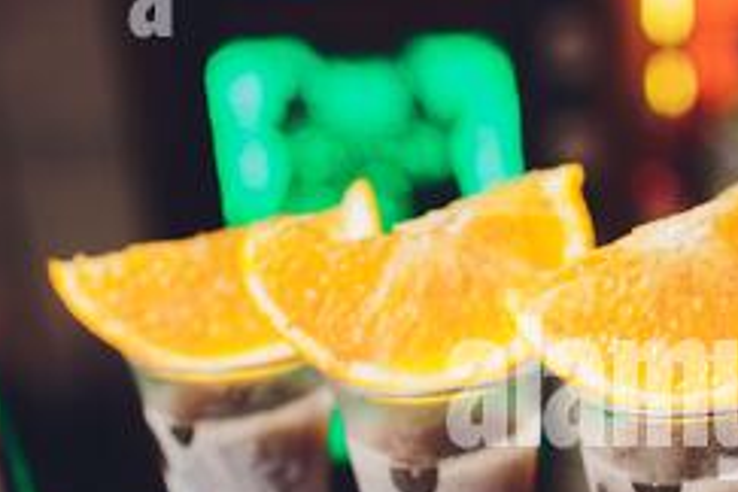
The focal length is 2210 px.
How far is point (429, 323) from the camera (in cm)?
44.1
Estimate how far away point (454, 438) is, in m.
0.451
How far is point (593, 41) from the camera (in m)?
0.538
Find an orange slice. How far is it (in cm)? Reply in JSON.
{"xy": [420, 287], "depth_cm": 44.4}
